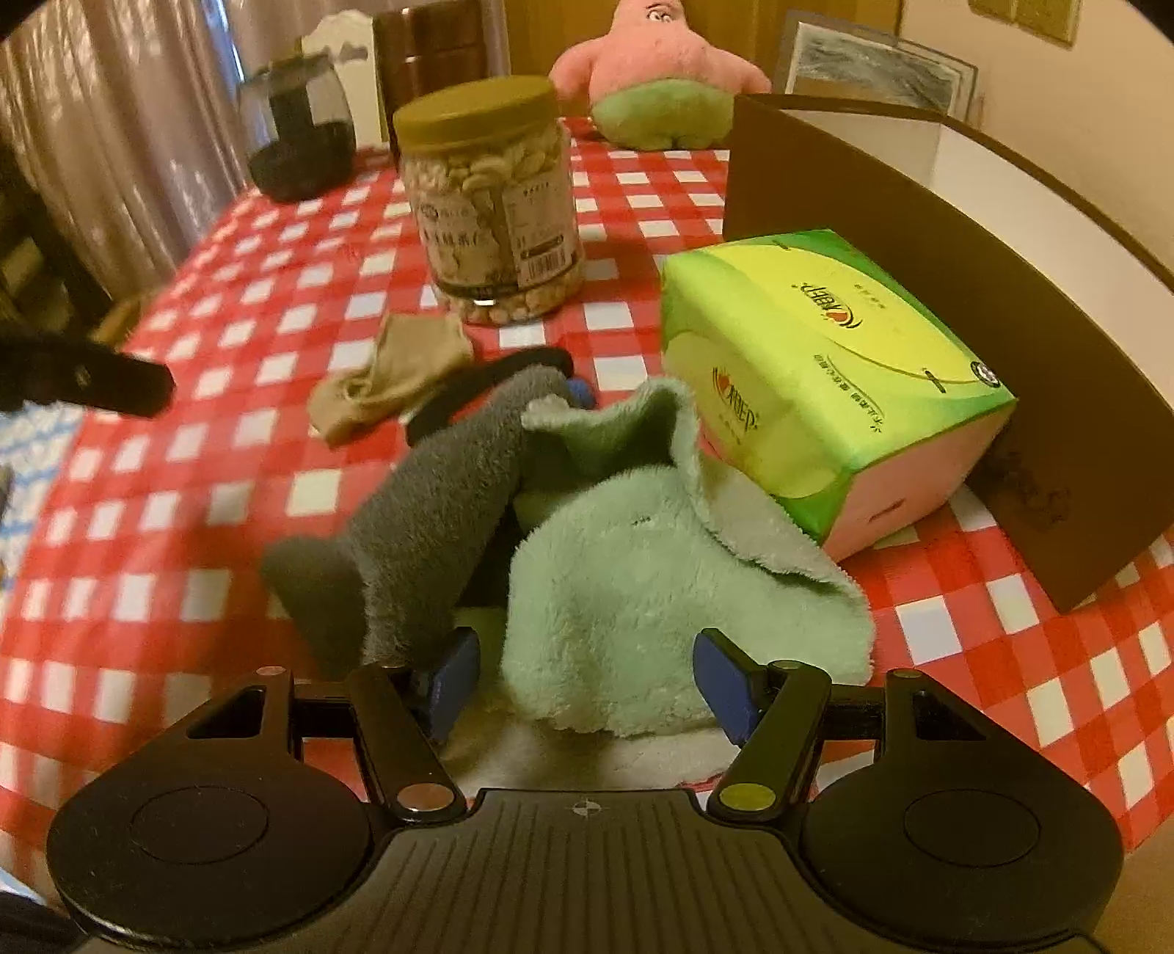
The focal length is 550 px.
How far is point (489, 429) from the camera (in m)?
0.170
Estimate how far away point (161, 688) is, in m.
0.189
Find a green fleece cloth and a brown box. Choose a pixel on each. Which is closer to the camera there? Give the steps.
Green fleece cloth: at (654, 544), depth ≈ 17.1 cm
Brown box: at (972, 203), depth ≈ 33.7 cm
Depths: 17.1 < 33.7
Closer to the camera: green fleece cloth
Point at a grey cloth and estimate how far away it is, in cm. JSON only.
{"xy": [417, 538], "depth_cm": 14.0}
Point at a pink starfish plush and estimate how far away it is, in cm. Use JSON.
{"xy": [658, 87], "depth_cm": 40.5}
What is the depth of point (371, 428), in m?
0.275
